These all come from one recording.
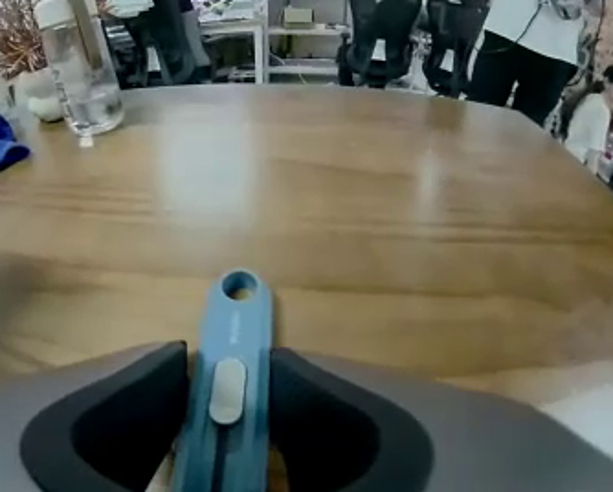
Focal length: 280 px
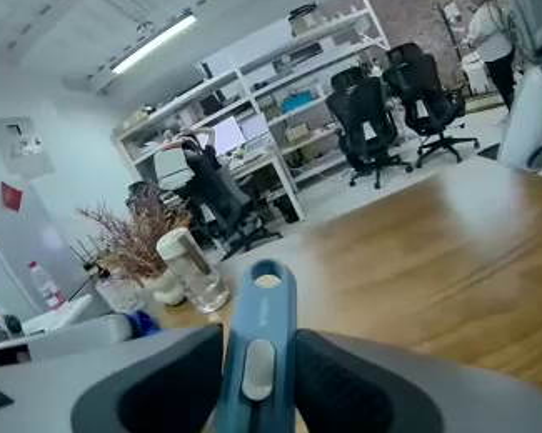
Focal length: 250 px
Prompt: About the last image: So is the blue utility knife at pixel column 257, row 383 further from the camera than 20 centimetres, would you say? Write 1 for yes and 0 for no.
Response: 0

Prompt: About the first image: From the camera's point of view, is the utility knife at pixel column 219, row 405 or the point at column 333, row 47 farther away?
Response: The point at column 333, row 47.

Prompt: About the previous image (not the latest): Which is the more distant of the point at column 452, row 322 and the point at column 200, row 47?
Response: The point at column 200, row 47.

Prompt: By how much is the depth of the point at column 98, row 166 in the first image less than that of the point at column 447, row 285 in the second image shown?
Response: 6.6 centimetres.

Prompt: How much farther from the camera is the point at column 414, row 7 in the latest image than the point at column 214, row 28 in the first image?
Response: 147.1 centimetres.

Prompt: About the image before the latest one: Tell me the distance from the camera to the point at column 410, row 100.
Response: 37.5 centimetres.

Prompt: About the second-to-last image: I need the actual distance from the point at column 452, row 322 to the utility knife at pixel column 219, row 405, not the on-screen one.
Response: 11.4 centimetres.

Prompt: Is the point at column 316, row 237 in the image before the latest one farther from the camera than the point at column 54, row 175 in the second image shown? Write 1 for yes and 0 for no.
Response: 0

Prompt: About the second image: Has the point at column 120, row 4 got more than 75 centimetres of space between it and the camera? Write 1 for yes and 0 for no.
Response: 1

